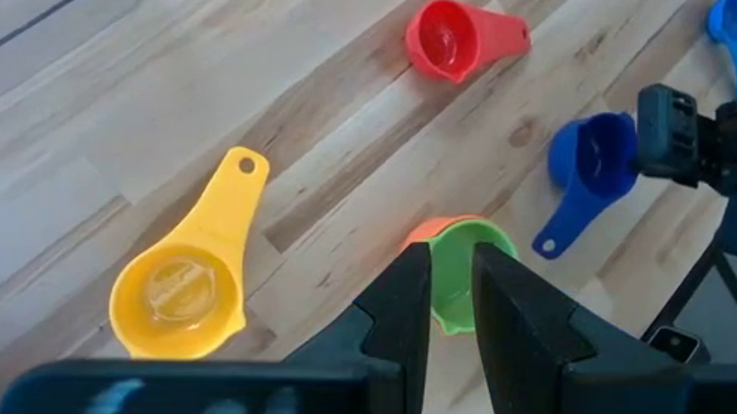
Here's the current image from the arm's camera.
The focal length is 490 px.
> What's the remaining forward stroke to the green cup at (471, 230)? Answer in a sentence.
The forward distance from the fingertips along the tool axis to the green cup at (471, 230) is 0.231 meters.
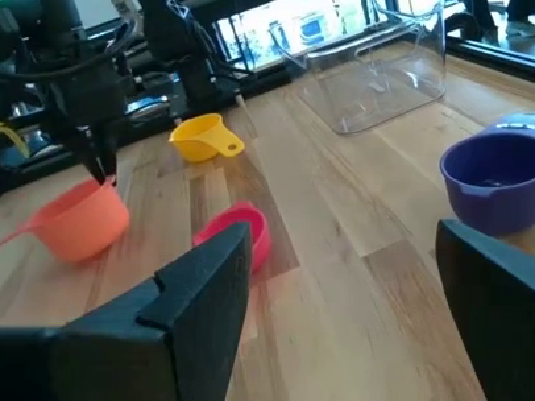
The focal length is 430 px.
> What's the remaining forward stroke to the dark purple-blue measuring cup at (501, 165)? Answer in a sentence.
The forward distance from the fingertips along the tool axis to the dark purple-blue measuring cup at (501, 165) is 0.216 meters.
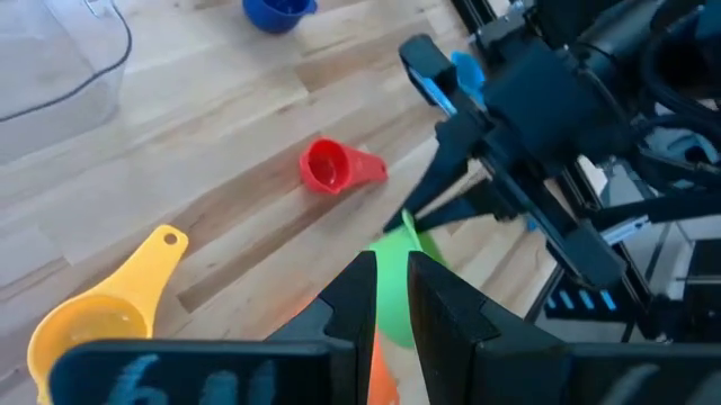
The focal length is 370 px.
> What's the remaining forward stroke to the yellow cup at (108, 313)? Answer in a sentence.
The forward distance from the fingertips along the tool axis to the yellow cup at (108, 313) is 0.139 meters.
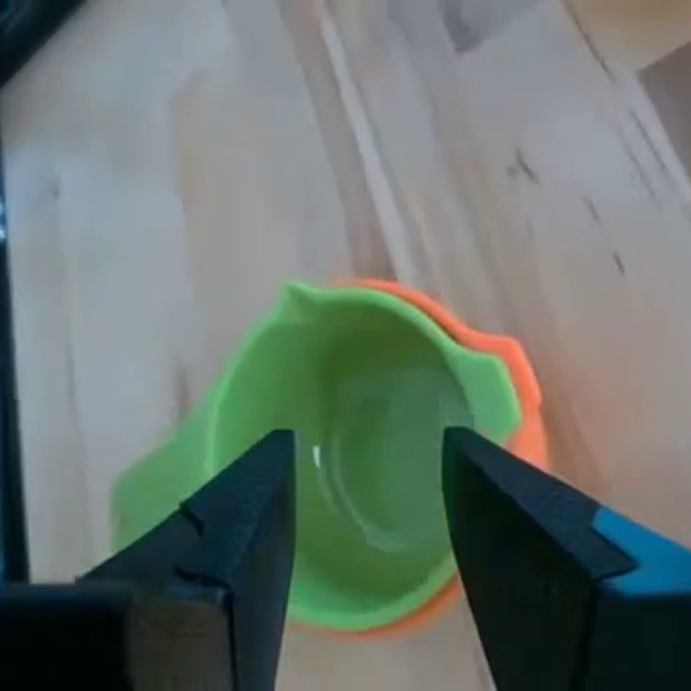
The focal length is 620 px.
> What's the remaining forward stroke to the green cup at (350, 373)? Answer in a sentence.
The forward distance from the fingertips along the tool axis to the green cup at (350, 373) is 0.078 meters.
